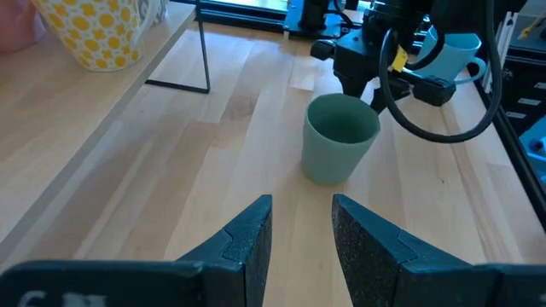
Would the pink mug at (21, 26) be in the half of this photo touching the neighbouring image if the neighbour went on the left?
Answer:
yes
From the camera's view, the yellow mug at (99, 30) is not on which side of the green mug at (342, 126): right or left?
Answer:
right
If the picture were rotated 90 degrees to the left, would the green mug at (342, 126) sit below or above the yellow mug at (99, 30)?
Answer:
above
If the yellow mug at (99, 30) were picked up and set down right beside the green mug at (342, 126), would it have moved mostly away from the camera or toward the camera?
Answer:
away from the camera
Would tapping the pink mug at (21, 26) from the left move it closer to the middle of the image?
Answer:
yes
